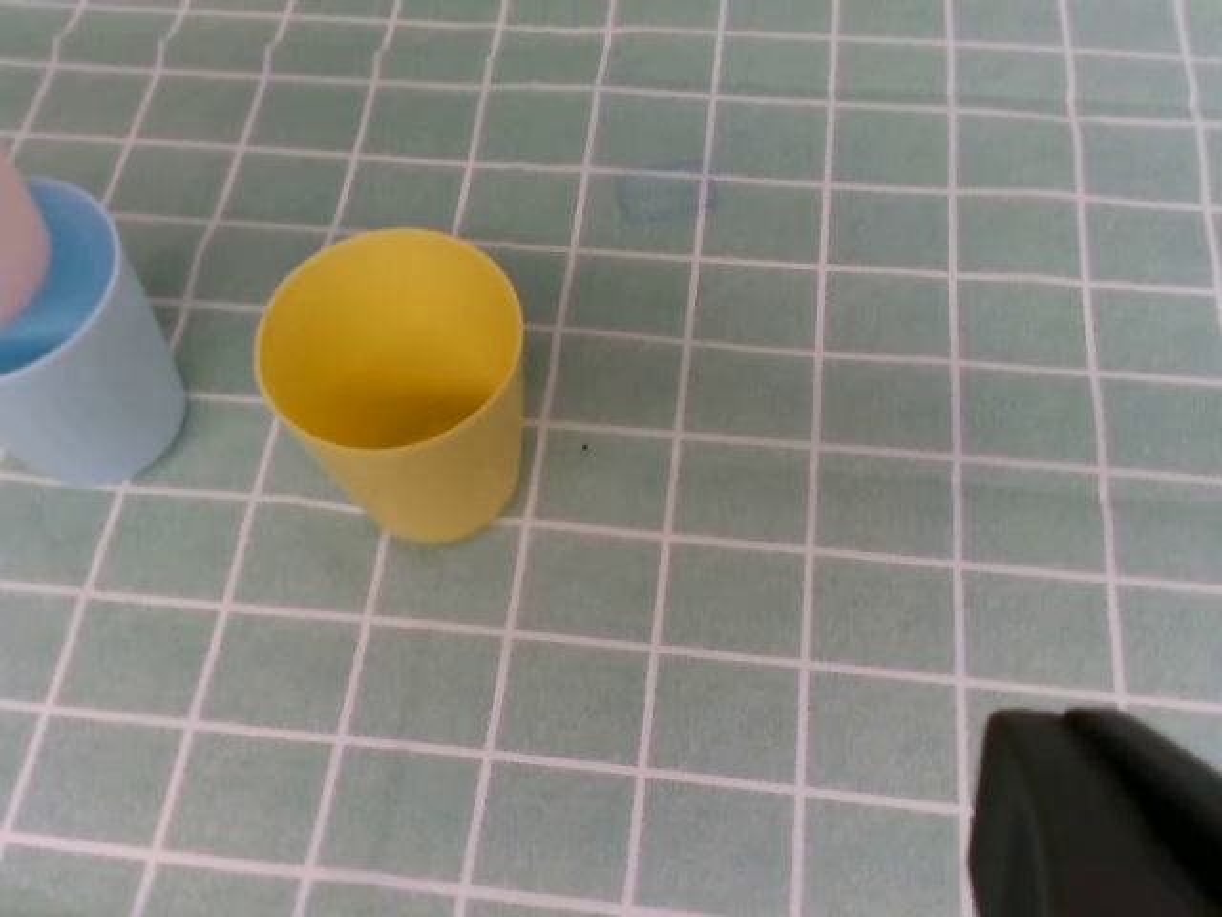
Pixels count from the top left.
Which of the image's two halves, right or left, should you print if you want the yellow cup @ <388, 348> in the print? Left.
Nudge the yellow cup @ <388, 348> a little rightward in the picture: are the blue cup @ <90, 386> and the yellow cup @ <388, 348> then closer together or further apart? Further apart.
